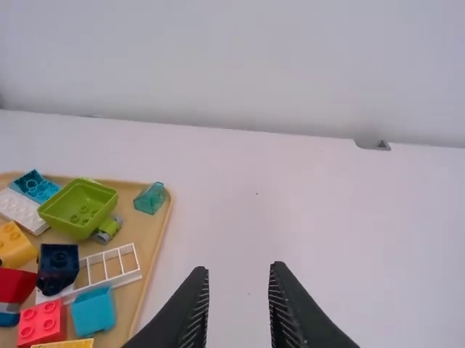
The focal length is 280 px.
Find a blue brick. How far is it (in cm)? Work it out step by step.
Pixel: (35, 186)
Opposite edges: (27, 198), (42, 176)
Size in the image = √((42 − 27)² + (198 − 176)²) = 27 px
Physical size ≈ 3.7 cm
Distance = focal length × physical size / size in the image = 280 × 3.7 / 27 = 38.4 cm
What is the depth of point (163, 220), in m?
0.372
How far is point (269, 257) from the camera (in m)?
0.344
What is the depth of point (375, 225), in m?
0.394
